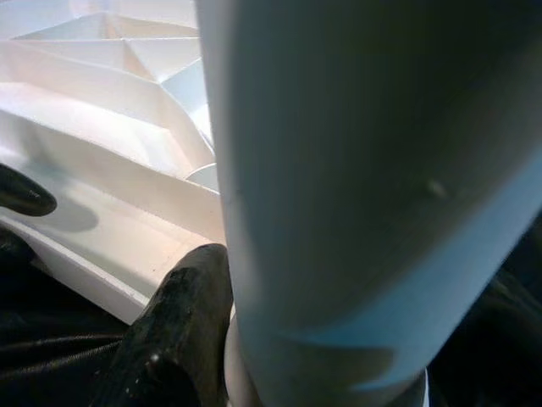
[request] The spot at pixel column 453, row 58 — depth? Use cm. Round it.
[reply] about 4 cm
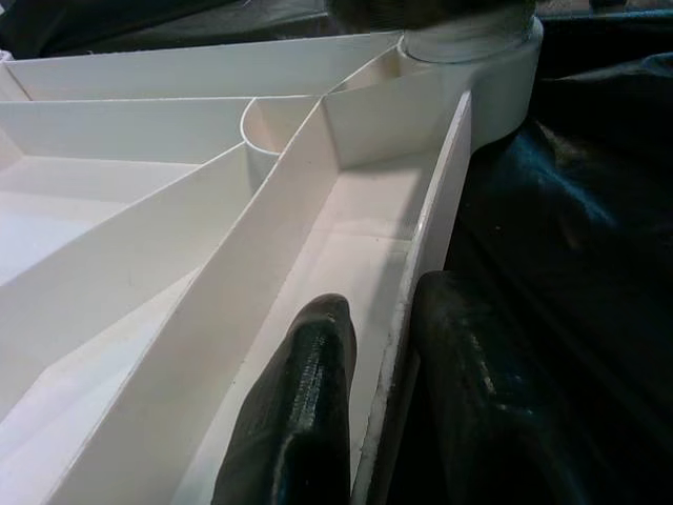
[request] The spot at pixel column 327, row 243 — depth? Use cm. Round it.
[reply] about 16 cm
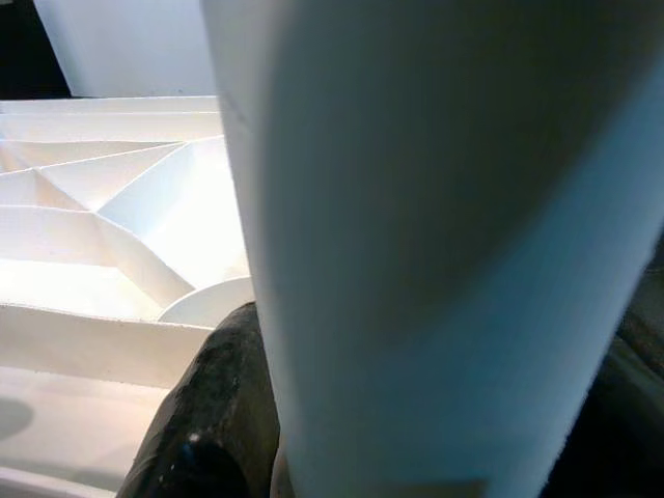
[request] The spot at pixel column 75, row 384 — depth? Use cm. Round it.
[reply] about 11 cm
